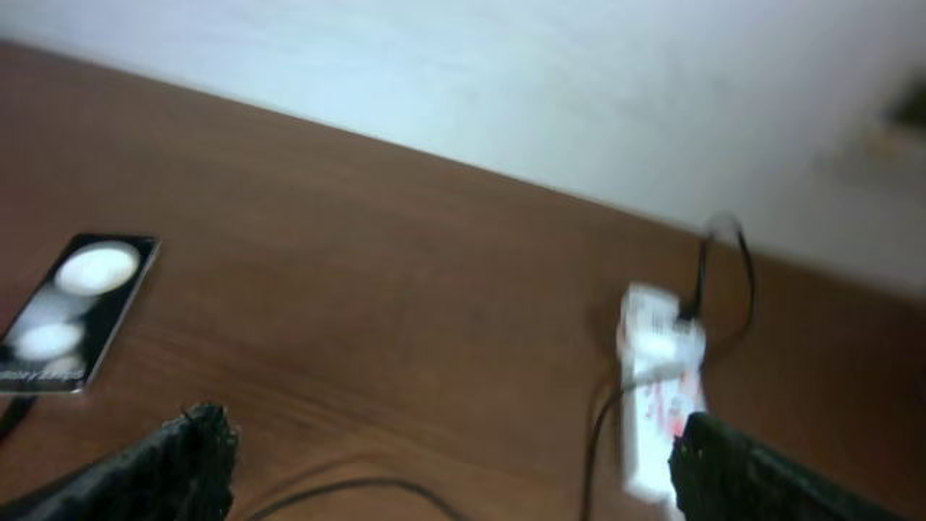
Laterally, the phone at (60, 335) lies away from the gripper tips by 30 centimetres left.
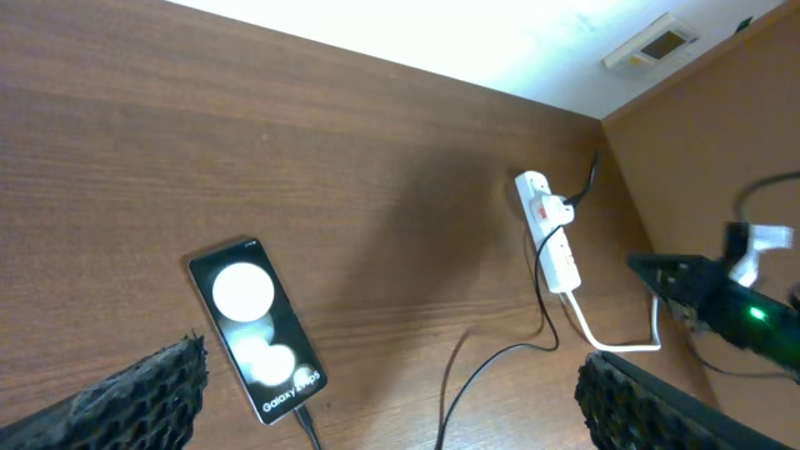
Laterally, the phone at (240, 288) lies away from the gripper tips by 15 centimetres left.
